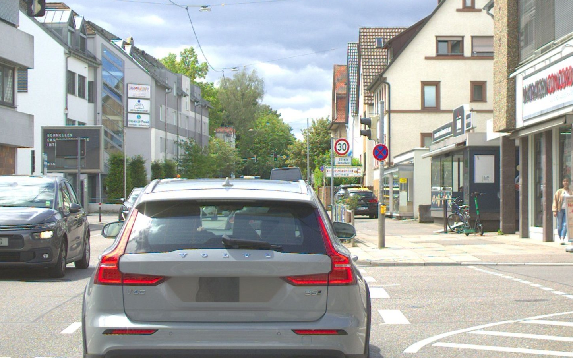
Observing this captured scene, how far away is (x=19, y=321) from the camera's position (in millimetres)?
14286

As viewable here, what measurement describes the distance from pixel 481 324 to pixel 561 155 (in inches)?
790

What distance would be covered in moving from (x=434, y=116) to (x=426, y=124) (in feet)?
2.11

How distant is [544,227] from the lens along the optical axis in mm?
36636

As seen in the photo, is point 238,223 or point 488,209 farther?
point 488,209

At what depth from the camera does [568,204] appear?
31.1 meters

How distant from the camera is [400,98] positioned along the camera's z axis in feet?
249

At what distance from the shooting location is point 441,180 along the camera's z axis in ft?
198

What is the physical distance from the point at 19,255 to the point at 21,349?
9.12 meters

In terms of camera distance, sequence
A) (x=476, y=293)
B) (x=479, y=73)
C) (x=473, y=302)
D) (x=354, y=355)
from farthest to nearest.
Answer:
1. (x=479, y=73)
2. (x=476, y=293)
3. (x=473, y=302)
4. (x=354, y=355)

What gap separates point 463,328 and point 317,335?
5951 mm

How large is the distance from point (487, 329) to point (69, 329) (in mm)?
4118

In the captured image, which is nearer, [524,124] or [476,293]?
[476,293]

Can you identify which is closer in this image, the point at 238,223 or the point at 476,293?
the point at 238,223

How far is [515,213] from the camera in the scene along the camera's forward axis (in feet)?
131

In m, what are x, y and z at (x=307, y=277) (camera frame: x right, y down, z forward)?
(0.12, 0.57, 7.88)

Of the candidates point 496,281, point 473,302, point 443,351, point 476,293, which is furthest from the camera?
point 496,281

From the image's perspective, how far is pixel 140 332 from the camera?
7.88 metres

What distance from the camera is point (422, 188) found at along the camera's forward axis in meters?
63.9

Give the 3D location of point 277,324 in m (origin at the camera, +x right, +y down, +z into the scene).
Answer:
(-0.05, 0.83, 7.84)

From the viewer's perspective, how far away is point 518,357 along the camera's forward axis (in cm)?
1152

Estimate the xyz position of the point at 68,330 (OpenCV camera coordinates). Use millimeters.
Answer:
(-2148, 1481, 13369)

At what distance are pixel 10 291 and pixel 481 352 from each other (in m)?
8.44
